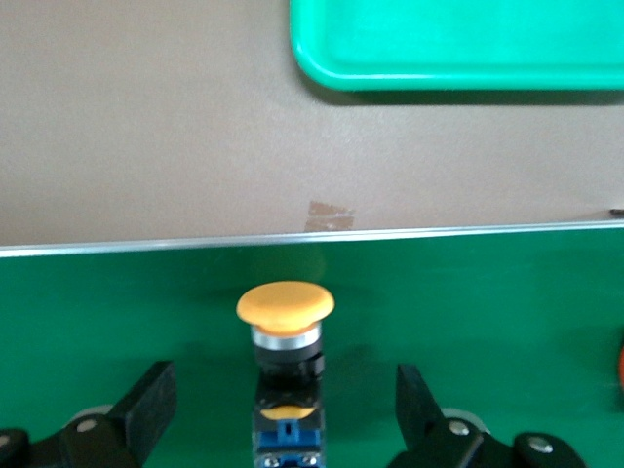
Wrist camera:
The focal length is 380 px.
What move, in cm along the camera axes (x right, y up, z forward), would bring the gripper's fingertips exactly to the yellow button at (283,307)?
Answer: [-0.2, 3.1, -1.5]
